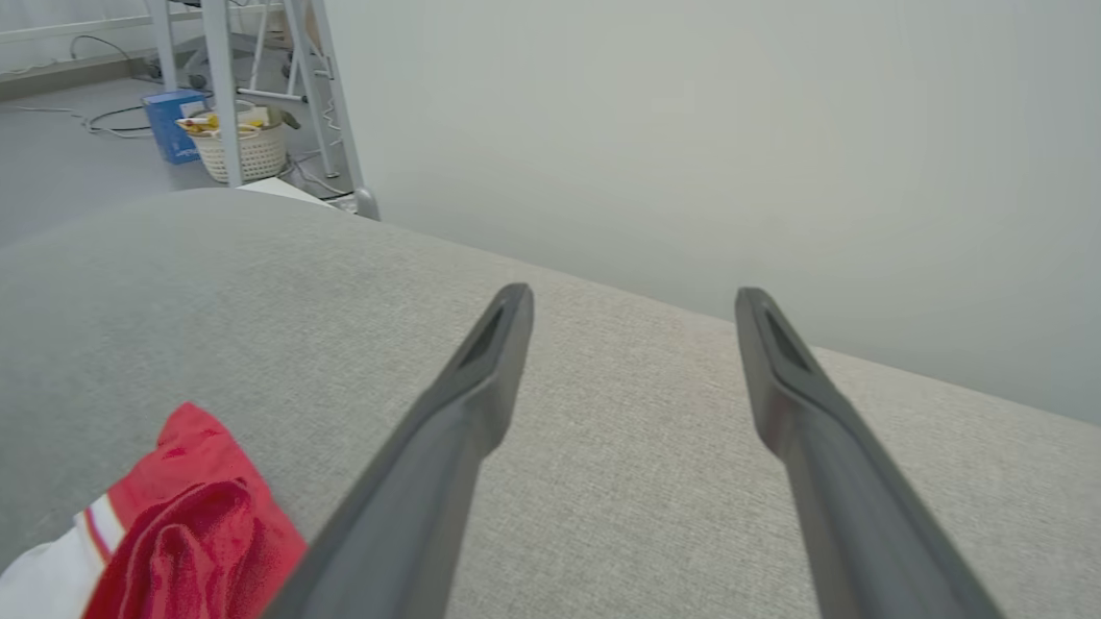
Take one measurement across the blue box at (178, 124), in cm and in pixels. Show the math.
Real size ≈ 22.1 cm
Edges: (172, 92), (185, 162)
Size in pixels = √((185 − 172)² + (162 − 92)²) = 71 px
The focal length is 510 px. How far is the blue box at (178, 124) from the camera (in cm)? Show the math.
Distance from the camera = focal length × real size ÷ size in pixels = 510 × 22.1 ÷ 71 = 158.7 cm
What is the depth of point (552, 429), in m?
0.302
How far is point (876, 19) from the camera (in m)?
0.441
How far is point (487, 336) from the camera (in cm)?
9.2
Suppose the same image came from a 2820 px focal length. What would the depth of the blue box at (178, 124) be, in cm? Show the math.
Distance from the camera = focal length × real size ÷ size in pixels = 2820 × 22.1 ÷ 71 = 877.8 cm
